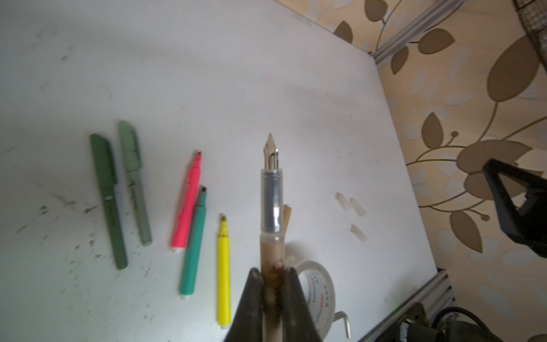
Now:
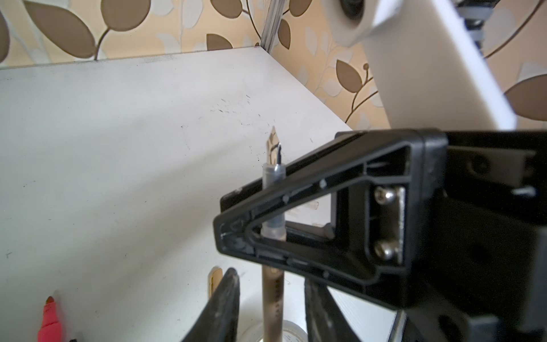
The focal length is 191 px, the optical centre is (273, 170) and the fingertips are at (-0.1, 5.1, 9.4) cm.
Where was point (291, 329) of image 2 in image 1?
[321, 270]
